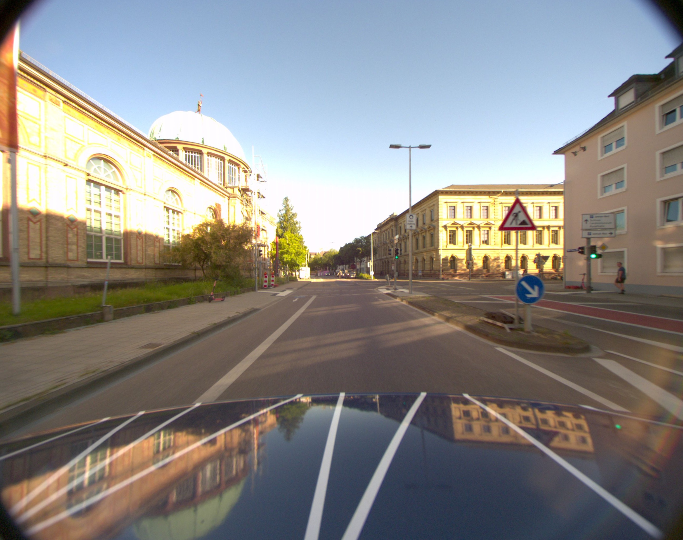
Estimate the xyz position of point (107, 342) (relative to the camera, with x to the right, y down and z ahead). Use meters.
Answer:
(-5.42, 1.61, 5.51)

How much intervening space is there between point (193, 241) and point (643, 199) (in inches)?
1080

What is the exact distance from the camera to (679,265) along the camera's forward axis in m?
12.7

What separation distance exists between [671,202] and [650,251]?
3385 millimetres

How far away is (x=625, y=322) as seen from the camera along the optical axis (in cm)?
736

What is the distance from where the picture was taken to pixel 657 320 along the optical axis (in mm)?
7604

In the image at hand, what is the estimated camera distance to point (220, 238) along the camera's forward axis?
51.2 feet

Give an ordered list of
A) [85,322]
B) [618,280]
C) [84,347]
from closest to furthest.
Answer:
[84,347] < [85,322] < [618,280]

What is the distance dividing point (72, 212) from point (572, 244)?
104 ft

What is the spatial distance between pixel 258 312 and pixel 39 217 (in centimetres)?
996

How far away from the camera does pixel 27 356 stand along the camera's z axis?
15.1 feet

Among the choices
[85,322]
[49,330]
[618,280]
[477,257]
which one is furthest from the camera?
[477,257]

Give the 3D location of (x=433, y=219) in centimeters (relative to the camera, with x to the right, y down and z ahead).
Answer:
(1815, -1061, 4783)

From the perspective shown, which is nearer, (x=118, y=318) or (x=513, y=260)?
(x=118, y=318)

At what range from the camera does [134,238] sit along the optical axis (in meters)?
14.6

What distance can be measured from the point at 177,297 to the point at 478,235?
156 ft

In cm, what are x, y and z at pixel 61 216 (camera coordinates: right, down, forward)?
(-1271, -251, 1083)

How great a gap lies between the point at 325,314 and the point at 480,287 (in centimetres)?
1832

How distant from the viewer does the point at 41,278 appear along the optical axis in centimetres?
1010

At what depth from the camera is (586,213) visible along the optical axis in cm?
1764

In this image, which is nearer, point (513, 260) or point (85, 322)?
point (85, 322)

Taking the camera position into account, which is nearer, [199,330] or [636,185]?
[199,330]

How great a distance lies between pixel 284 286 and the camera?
25.0m
